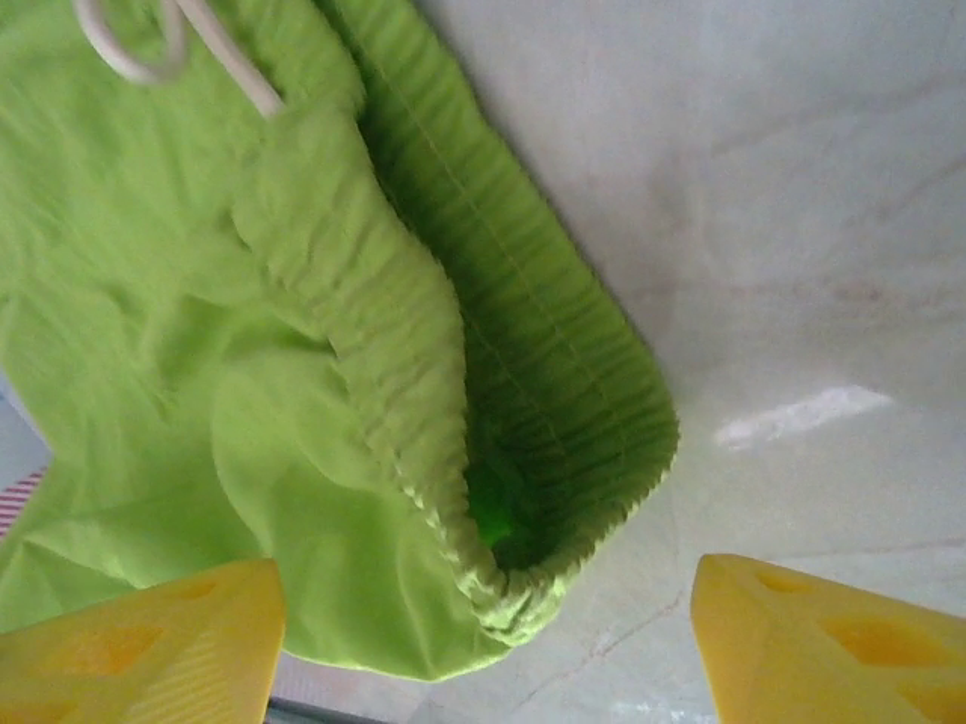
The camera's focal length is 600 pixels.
Query: A scan reads the image's pixels row by row starting from the bottom. Which does it reach first, the elastic waistband at (560, 453) or the white drawstring at (175, 44)?
[a] the white drawstring [b] the elastic waistband
Result: b
Query: Supposing the image were spun a quarter turn four times, would the elastic waistband at (560, 453) lie to the right or left of the white drawstring at (175, 44)?
[a] left [b] right
Result: b
Query: Pick the item nearer the photo's left edge: the elastic waistband at (560, 453) or the white drawstring at (175, 44)?
[a] the white drawstring [b] the elastic waistband
Result: a
